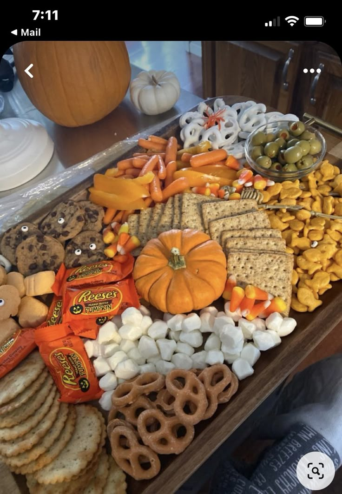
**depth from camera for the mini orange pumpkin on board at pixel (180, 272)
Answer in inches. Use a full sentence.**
From the lens, the mini orange pumpkin on board at pixel (180, 272) is about 22 inches away.

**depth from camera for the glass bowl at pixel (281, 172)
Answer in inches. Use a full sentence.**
From the lens, the glass bowl at pixel (281, 172) is about 25 inches away.

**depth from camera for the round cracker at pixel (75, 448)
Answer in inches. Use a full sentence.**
From the lens, the round cracker at pixel (75, 448) is about 19 inches away.

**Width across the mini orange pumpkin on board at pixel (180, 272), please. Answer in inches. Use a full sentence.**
Side to side, the width of the mini orange pumpkin on board at pixel (180, 272) is about 4 inches.

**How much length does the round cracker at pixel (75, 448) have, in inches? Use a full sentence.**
Physically, the round cracker at pixel (75, 448) is about 3 inches in length.

